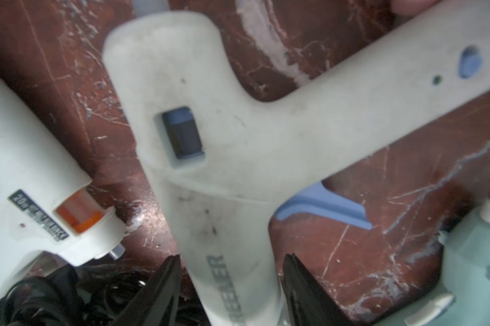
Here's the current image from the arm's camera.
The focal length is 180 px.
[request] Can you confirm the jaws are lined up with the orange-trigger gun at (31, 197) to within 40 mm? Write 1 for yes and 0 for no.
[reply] 0
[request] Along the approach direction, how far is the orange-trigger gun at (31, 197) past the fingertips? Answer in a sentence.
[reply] Along where the gripper points, the separation between its tips and the orange-trigger gun at (31, 197) is 0.6 cm.
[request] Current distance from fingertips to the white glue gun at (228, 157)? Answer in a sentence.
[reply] Distance from the claw tips to the white glue gun at (228, 157) is estimated at 6.3 cm.
